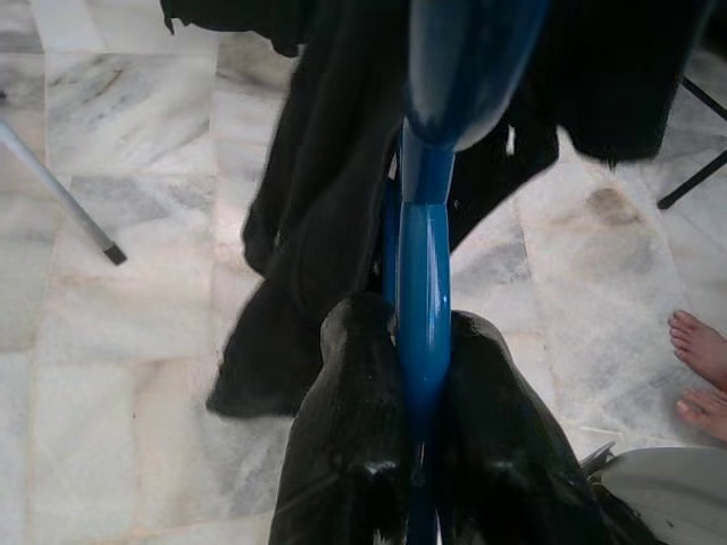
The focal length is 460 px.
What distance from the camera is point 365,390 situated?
2.49 inches

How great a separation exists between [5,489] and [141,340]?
0.268 metres

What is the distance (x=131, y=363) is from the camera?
2.449 ft

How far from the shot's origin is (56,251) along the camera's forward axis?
80.4cm

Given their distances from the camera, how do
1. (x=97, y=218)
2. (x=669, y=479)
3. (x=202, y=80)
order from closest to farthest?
(x=669, y=479), (x=97, y=218), (x=202, y=80)

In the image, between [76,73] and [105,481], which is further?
[76,73]

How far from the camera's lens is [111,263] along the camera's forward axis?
80.7 cm

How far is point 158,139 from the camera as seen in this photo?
914mm

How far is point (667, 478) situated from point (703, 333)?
2.192ft

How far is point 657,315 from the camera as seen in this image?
2.972 ft

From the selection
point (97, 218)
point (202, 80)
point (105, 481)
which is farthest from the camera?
point (202, 80)

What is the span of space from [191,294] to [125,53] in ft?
1.943

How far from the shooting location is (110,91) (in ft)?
3.105

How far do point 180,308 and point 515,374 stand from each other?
80.1cm

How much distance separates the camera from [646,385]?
2.767ft

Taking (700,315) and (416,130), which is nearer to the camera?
(416,130)

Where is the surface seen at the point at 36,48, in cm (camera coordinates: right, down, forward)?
(-70.2, -48.4, 96.9)

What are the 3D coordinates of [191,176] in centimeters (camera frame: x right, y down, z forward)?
(-34.2, -19.1, 89.0)

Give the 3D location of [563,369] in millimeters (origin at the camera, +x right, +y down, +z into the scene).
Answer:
(360, 173, 832)

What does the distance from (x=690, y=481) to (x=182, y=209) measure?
32.88 inches

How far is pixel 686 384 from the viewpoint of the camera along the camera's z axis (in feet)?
2.805

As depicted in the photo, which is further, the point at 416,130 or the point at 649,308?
the point at 649,308

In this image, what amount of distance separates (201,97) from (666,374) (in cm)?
108.2
